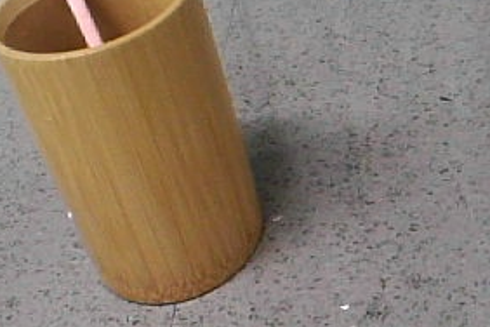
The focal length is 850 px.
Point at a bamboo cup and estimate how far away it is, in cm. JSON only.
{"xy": [131, 115], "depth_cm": 30.8}
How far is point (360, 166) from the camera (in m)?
0.408
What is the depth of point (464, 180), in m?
0.385
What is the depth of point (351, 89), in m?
0.457
